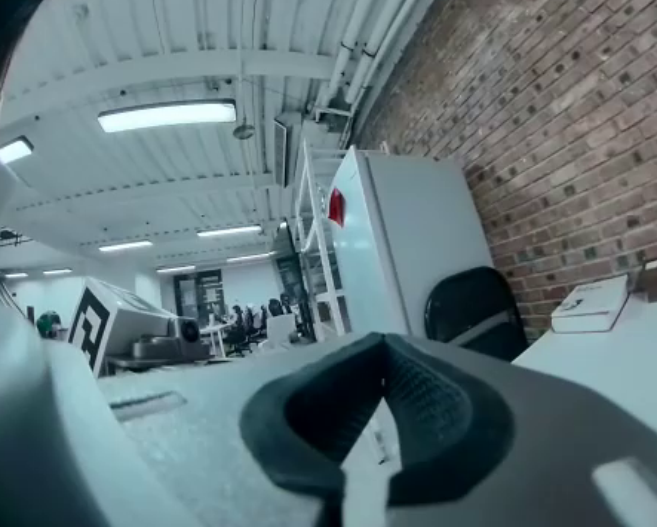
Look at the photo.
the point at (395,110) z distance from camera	142 cm
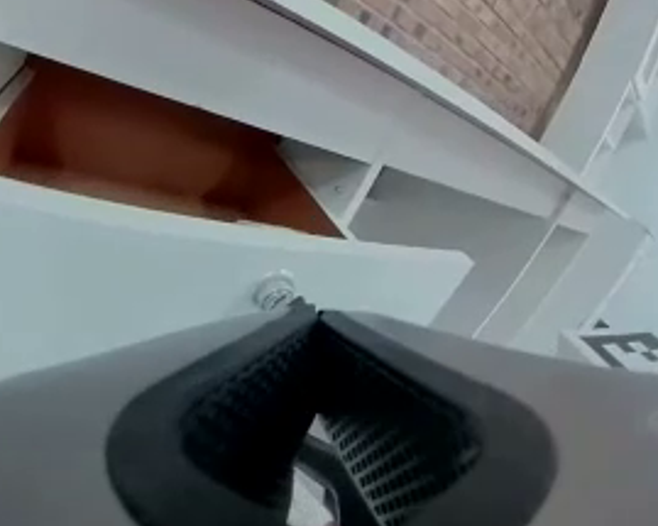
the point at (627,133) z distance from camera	202 cm
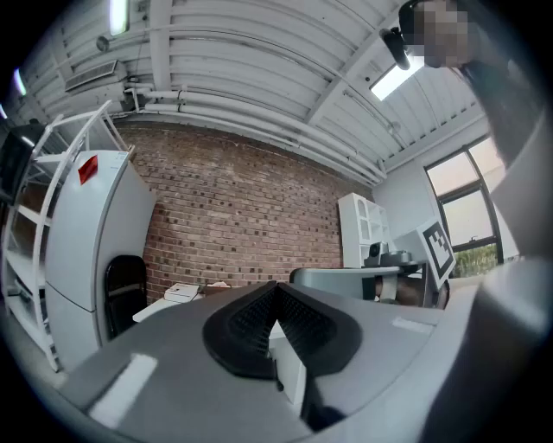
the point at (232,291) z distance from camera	9 cm
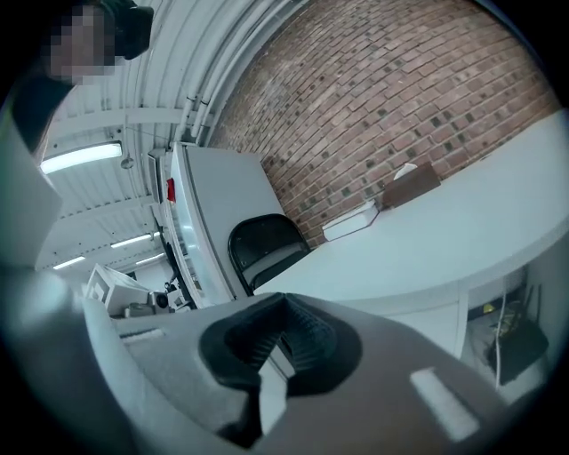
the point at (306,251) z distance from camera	79 cm
